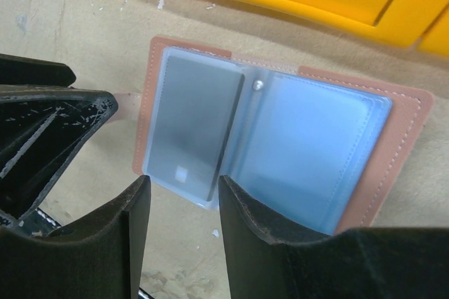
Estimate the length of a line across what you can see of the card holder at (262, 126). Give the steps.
Actual span ≈ 13.4 cm
Opposite edges: (151, 118), (363, 167)
Span in the image = sqrt((363 - 151)^2 + (167 - 118)^2) = 218 px
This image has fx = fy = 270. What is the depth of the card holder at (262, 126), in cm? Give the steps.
Distance = focal length * actual span / span in the image = 270 * 13.4 / 218 = 16.6 cm
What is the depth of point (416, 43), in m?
0.10
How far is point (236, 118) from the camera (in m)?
0.16
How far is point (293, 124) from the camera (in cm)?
14.2
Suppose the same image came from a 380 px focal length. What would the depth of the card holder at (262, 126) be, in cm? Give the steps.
Distance = focal length * actual span / span in the image = 380 * 13.4 / 218 = 23.4 cm
